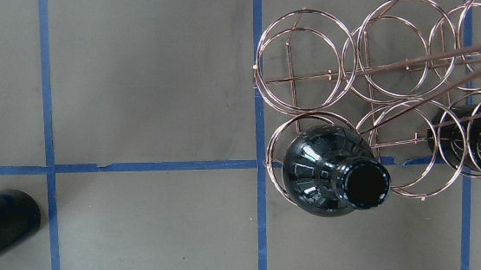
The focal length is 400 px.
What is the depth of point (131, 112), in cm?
46.1
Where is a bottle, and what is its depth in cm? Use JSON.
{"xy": [334, 177], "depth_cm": 22.8}
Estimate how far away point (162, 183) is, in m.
0.466
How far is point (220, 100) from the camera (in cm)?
45.9
